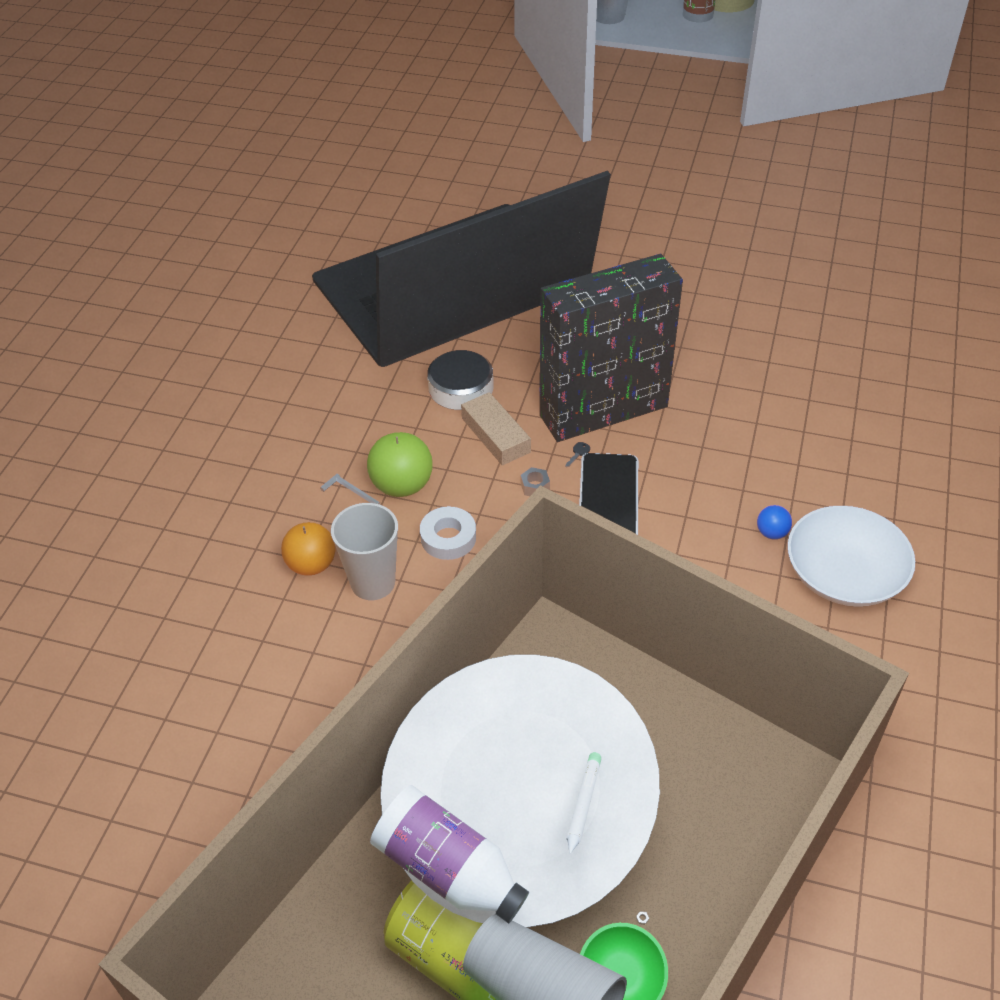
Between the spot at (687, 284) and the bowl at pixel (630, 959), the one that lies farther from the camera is the spot at (687, 284).
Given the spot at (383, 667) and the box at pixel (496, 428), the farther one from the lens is the box at pixel (496, 428).
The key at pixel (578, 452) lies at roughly 1507 mm from the camera.
